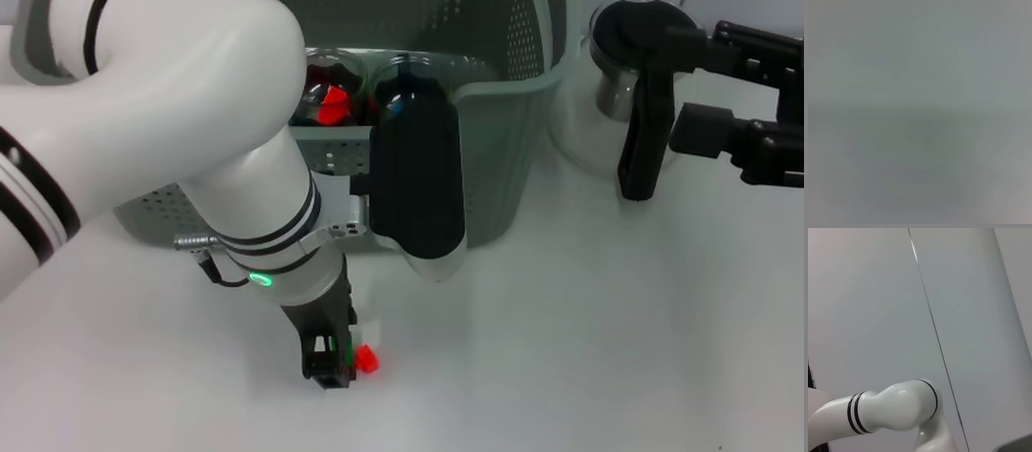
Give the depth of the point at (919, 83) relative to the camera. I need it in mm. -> Roughly 202 millimetres.
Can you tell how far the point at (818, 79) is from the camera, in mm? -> Roughly 203 millimetres.
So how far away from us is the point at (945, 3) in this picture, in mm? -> Roughly 208 millimetres.
